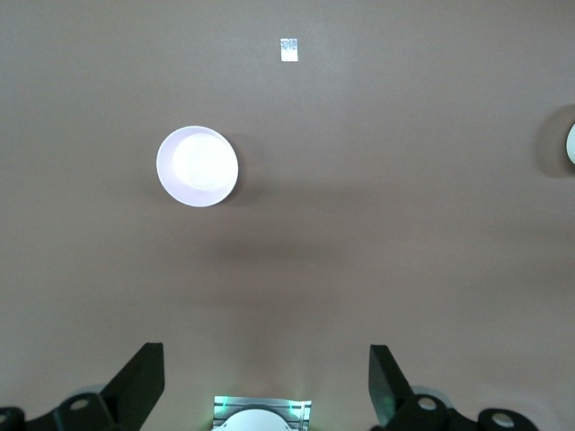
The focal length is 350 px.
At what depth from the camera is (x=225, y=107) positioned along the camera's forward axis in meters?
0.529

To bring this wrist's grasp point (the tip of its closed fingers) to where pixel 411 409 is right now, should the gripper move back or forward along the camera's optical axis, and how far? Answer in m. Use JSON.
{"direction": "back", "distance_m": 0.063}

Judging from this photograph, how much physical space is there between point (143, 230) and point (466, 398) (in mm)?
734

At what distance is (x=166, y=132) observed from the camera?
539 millimetres

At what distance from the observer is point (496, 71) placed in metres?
0.523

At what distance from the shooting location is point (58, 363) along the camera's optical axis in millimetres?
672

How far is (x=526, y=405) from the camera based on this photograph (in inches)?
29.22

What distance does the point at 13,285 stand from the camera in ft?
2.014

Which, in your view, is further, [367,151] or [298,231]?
[298,231]

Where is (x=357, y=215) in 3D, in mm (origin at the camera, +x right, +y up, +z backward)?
(113, 7, -590)

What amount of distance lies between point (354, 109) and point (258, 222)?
9.39 inches

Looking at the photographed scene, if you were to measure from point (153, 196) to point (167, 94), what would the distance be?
163 millimetres

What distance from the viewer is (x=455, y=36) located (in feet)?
1.658

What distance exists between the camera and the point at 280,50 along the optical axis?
506mm

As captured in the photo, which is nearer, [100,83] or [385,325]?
[100,83]

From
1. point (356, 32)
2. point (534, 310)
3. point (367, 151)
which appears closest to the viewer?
point (356, 32)

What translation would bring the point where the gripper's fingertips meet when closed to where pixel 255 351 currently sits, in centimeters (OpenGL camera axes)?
(-5.7, -19.5, -51.1)

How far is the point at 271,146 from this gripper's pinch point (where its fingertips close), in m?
0.425

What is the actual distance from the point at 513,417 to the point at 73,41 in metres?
0.627

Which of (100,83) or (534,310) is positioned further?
(534,310)

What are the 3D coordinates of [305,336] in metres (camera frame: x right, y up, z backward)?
(0.030, -0.224, -0.667)

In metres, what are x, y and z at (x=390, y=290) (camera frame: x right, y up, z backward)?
(0.184, -0.131, -0.640)

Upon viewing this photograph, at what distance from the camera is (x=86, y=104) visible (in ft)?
1.711

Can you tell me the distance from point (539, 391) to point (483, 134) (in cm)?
57.5

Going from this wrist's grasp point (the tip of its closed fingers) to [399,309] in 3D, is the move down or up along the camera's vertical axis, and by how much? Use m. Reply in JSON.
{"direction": "down", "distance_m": 0.107}

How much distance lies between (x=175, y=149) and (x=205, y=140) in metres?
0.048

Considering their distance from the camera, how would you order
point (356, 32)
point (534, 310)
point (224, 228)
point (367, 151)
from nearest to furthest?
point (356, 32) → point (367, 151) → point (224, 228) → point (534, 310)
